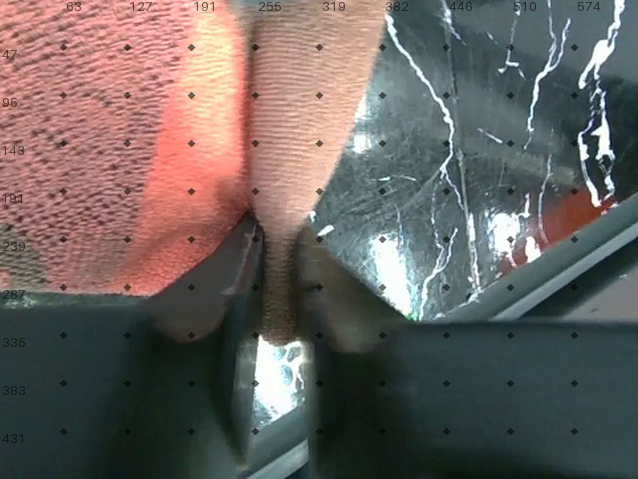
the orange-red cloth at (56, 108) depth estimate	104mm
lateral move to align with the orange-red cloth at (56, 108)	Left 44mm
